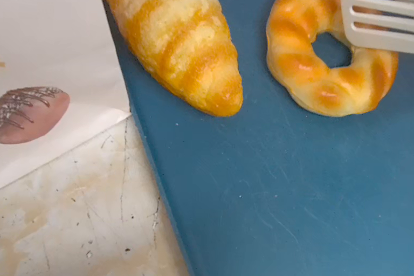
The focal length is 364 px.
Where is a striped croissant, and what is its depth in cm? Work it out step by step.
Position in the image: (169, 29)
Endpoints: (129, 49), (221, 9)
Span in pixels = sqrt((221 - 129)^2 + (49 - 9)^2) = 100 px
Actual span: about 6.5 cm
Distance from the camera = focal length * actual span / span in pixels = 364 * 6.5 / 100 = 23.7 cm
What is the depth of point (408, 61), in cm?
31.0
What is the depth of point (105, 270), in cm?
22.3
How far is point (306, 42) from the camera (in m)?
0.266
